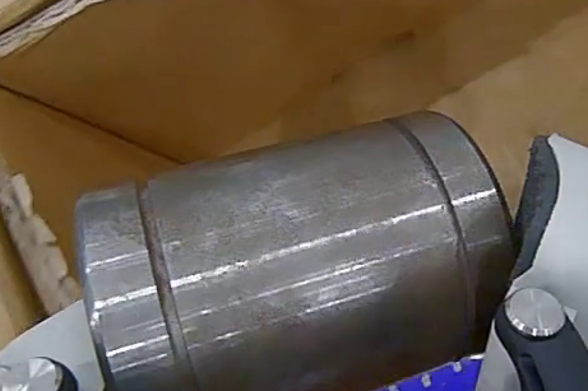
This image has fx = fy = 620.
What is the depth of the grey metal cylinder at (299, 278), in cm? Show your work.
Real span: about 6.9 cm
Edge pixels: (94, 338), (508, 219)
Apparent span = sqrt((508 - 94)^2 + (338 - 219)^2) = 431 px
Depth = focal length * real span / apparent span = 620 * 6.9 / 431 = 9.9 cm
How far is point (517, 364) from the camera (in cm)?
8.4
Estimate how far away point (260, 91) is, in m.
0.28
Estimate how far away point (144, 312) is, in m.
0.09
